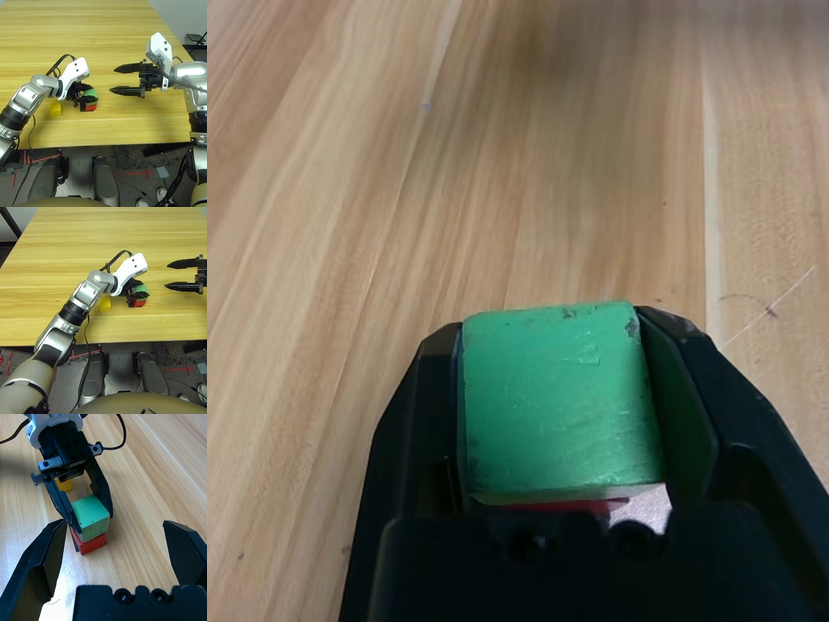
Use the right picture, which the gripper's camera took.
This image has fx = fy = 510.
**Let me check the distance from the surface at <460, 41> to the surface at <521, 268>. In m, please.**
The 3D distance between the surface at <460, 41> and the surface at <521, 268> comes to 0.143 m.

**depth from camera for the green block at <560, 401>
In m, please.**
The green block at <560, 401> has a depth from the camera of 0.119 m.

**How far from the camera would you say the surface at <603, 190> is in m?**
The estimated depth of the surface at <603, 190> from the camera is 0.235 m.

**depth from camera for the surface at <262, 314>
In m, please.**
The camera depth at the surface at <262, 314> is 0.204 m.

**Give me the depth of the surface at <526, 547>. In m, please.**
In this image, the depth of the surface at <526, 547> is roughly 0.062 m.

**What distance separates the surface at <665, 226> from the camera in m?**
The distance from the camera to the surface at <665, 226> comes out to 0.228 m.

